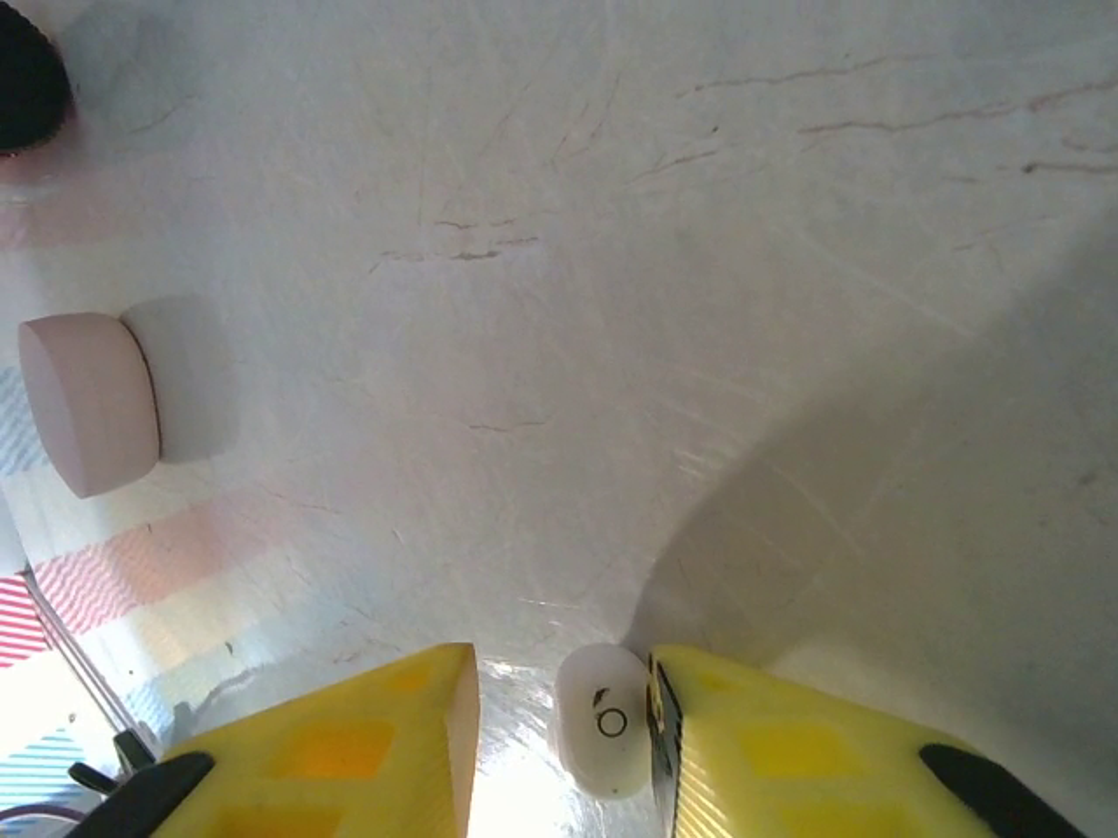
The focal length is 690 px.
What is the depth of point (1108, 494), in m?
0.058
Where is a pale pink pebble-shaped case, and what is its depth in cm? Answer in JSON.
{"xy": [88, 379], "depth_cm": 19.5}
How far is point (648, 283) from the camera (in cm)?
8.2
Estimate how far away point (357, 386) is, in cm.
13.2
